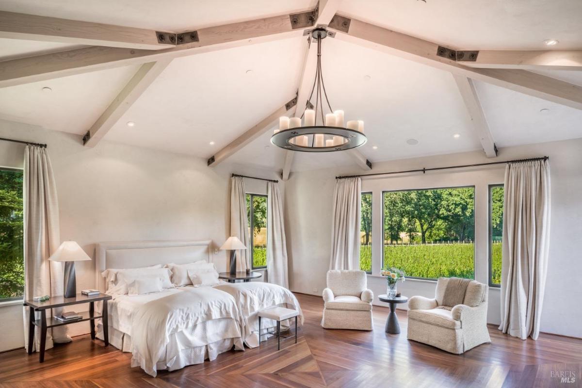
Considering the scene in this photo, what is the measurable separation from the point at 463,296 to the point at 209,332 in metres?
3.43

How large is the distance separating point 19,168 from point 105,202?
3.85 feet

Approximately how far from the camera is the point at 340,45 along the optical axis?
4.15 meters

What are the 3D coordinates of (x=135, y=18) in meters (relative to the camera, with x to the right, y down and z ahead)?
(-1.29, -1.46, 3.09)

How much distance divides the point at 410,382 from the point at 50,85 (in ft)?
16.6

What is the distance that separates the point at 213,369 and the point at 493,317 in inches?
176

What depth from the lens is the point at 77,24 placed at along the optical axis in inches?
119

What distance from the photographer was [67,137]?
17.5ft

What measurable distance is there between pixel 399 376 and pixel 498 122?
3750 millimetres

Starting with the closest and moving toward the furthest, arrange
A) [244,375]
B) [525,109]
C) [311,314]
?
1. [244,375]
2. [525,109]
3. [311,314]

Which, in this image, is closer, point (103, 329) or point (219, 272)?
point (103, 329)

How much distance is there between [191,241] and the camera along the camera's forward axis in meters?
6.73

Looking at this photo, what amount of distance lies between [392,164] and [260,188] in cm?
281

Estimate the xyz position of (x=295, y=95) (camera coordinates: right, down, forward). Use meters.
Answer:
(0.07, -1.48, 5.59)

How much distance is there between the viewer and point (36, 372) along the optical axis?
13.0 ft

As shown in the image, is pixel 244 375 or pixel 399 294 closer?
pixel 244 375

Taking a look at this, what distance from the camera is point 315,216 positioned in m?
8.34

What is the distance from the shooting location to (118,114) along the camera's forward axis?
4.71 meters

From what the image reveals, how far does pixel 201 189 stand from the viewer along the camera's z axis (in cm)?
703

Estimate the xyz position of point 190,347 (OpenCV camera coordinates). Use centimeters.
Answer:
(-112, 171, 415)

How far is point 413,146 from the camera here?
6.58 metres

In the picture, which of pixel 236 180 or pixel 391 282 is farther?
pixel 236 180

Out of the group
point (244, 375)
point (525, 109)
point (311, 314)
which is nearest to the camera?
point (244, 375)
